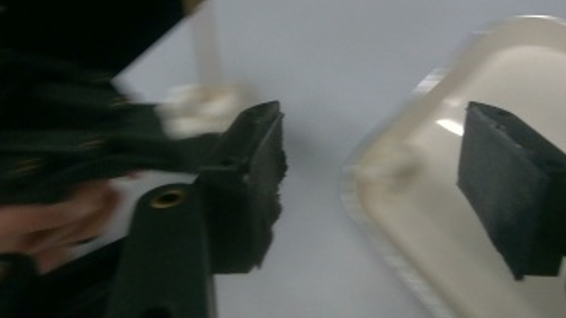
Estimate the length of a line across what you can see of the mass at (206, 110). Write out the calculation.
Real size ≈ 1.8 cm
Edges: (201, 85), (210, 131)
Apparent size = √((210 - 201)² + (131 - 85)²) = 47 px
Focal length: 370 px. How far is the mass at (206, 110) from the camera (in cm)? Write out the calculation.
Depth = focal length × real size / apparent size = 370 × 1.8 / 47 = 14.2 cm
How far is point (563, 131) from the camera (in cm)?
18.1
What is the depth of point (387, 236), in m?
0.18
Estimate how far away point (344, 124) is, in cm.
24.4
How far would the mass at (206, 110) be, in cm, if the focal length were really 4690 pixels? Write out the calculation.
Depth = focal length × real size / apparent size = 4690 × 1.8 / 47 = 179.6 cm
